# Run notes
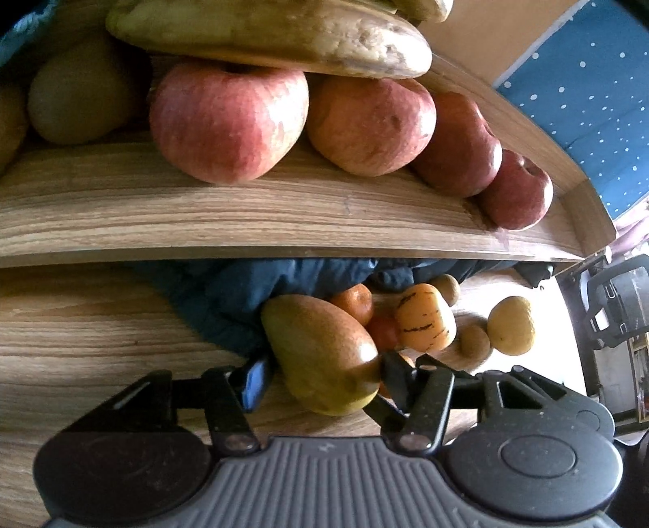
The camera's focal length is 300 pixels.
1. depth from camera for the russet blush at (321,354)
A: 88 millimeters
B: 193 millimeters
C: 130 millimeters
C: 130 millimeters
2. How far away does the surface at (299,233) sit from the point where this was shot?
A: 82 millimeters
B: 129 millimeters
B: 129 millimeters
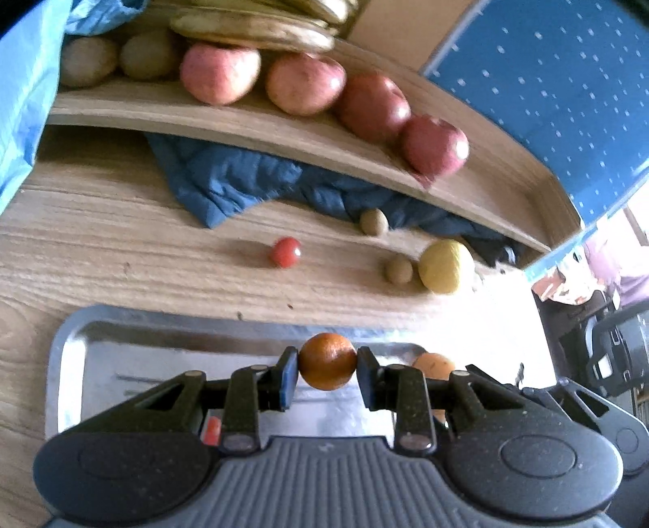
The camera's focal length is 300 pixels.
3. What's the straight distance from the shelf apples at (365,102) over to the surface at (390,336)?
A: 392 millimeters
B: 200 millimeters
B: 200 millimeters
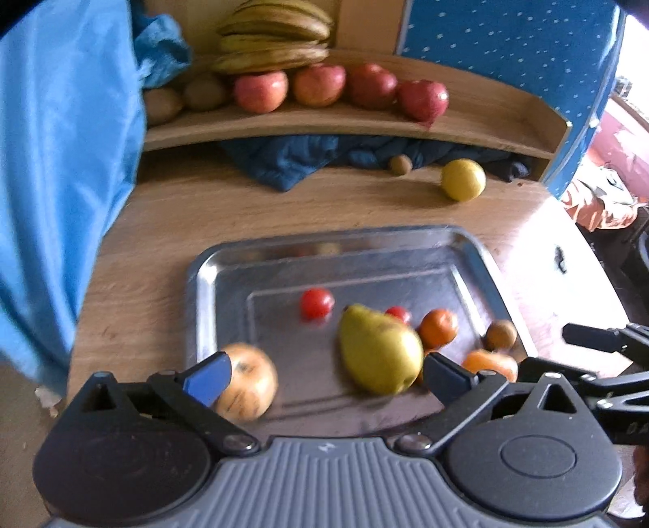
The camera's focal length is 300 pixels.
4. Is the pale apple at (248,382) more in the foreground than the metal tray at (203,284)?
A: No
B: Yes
B: Yes
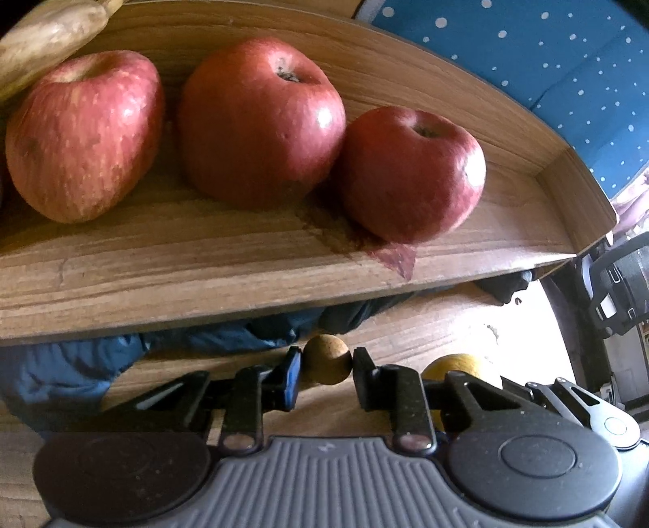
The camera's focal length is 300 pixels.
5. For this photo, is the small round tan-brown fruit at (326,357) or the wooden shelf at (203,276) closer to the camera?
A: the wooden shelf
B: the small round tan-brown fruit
A: the wooden shelf
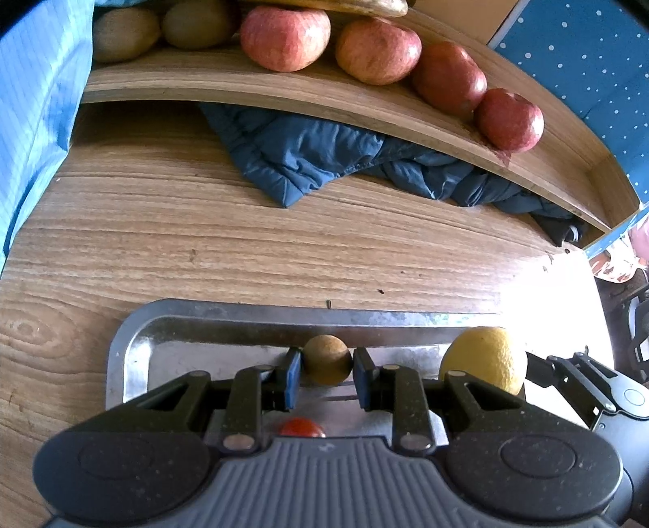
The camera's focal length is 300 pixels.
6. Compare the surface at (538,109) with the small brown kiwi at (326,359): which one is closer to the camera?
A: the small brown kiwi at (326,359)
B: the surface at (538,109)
A: the small brown kiwi at (326,359)
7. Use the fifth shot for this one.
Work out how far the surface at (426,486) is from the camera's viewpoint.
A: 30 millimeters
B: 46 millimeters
B: 46 millimeters
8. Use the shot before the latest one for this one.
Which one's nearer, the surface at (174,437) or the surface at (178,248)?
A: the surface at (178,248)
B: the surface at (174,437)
B: the surface at (174,437)
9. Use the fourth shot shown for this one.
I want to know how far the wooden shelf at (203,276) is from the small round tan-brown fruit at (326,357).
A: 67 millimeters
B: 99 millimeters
A: 67 millimeters
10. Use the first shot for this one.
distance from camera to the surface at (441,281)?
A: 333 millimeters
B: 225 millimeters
B: 225 millimeters
